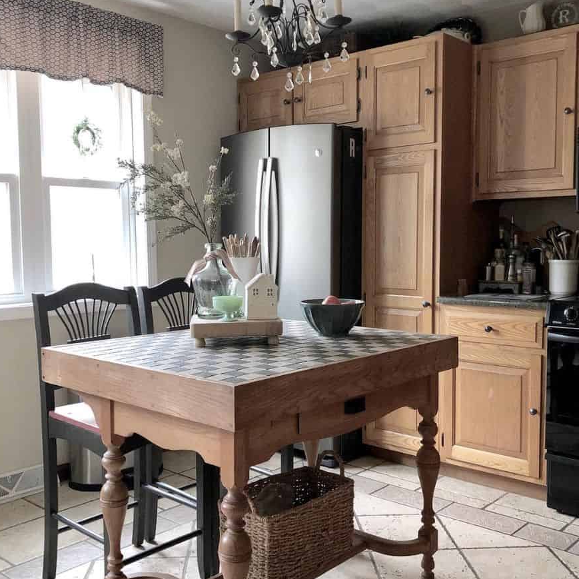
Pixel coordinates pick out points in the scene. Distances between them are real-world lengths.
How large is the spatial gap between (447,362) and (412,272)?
54.5 inches

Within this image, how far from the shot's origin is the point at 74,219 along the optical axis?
348cm

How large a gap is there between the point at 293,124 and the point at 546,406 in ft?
6.93

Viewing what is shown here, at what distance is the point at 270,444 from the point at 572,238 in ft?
8.14

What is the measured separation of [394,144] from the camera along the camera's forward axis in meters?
3.52

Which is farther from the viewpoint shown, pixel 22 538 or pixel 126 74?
pixel 126 74

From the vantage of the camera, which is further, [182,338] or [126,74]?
[126,74]

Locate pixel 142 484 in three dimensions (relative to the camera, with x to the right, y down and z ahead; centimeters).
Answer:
(-57, 76, 259)

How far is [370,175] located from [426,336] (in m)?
1.62

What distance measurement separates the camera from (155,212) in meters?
3.14

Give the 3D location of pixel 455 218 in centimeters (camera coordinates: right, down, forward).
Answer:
(87, -37, 347)

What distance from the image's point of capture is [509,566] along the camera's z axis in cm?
248

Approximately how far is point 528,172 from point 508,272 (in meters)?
0.56

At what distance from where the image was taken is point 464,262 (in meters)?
3.57

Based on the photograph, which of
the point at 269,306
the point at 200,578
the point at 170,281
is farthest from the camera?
the point at 170,281

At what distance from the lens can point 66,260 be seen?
3.44 m

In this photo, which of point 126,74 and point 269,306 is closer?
point 269,306

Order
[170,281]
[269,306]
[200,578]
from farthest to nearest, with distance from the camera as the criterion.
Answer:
1. [170,281]
2. [200,578]
3. [269,306]

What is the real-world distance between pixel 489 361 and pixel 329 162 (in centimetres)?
129

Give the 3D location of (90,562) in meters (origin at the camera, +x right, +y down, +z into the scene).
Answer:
(-0.76, 1.04, 2.55)

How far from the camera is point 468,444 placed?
333 cm

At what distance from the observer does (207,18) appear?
3845 mm

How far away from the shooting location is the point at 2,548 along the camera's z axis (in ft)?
8.71
